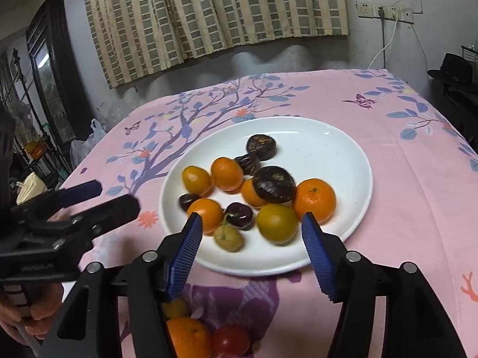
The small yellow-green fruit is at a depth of 18.3 cm.
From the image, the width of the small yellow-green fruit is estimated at 3.0 cm.
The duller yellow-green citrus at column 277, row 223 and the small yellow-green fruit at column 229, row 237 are 4.8 cm apart.
